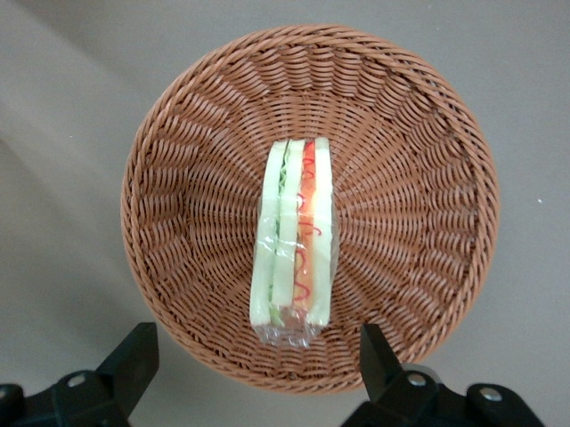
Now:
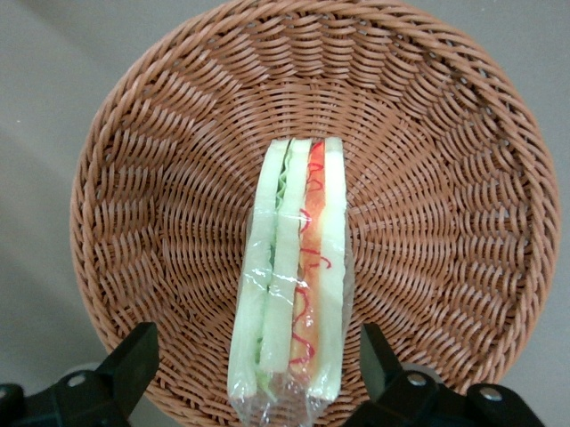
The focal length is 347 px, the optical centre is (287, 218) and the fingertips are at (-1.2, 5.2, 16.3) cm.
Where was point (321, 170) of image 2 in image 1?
[312, 163]
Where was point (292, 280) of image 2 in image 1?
[293, 244]
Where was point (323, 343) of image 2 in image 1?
[316, 286]
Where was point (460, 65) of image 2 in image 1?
[414, 79]
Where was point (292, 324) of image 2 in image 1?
[294, 274]
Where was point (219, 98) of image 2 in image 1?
[230, 110]
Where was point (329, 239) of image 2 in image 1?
[319, 214]
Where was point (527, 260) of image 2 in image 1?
[476, 227]
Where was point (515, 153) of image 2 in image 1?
[461, 143]
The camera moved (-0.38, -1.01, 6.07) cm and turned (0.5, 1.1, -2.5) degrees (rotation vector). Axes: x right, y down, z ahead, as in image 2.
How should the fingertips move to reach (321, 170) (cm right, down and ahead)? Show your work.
Same point in image 1: (312, 163)
Lens distortion: small
Corrected for the turn = (312, 163) rotated by (-0.5, -1.1, 2.5) degrees = (308, 167)
Shift in x = 308 − 321 = -13 px
Pixels from centre = 308 − 287 = 21 px
Depth = (focal length × move right − pixels from centre × move ahead) / shift = (347 × (-0.38) − 21 × 6.07) / (-13) = (-131.86 − 127.47) / (-13) = -259.33 / (-13) = 19.9 cm
Right of the camera = (x − centre x) × depth / focal length = (321 − 287) × 19.9 / 347 = 1.9 cm
Down from the camera = (y − centre y) × depth / focal length = (170 − 218) × 19.9 / 347 = -2.8 cm
From the fingertips = (right, down, depth) − fingertips = (1.9, -2.8, 19.9) − (-1.2, 5.2, 16.3) = (3.1, -8.0, 3.6) cm
Between the fingers? no
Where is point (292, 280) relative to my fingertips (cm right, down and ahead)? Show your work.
Same point in image 1: (293, 244)
Lens distortion: small
Corrected for the turn = (293, 244) rotated by (-0.5, -1.1, 2.5) degrees = (285, 247)
Shift in y = 247 − 280 = -33 px
Pixels from centre = 247 − 218 = 29 px
Depth = (focal length × move down − pixels from centre × move ahead) / shift = (347 × (-1.01) − 29 × 6.07) / (-33) = (-350.47 − 176.03) / (-33) = -526.5 / (-33) = 16.0 cm
Right of the camera = (x − centre x) × depth / focal length = (292 − 287) × 16.0 / 347 = 0.2 cm
Down from the camera = (y − centre y) × depth / focal length = (280 − 218) × 16.0 / 347 = 2.9 cm
From the fingertips = (right, down, depth) − fingertips = (0.2, 2.9, 16.0) − (-1.2, 5.2, 16.3) = (1.4, -2.3, -0.3) cm
Between the fingers? no
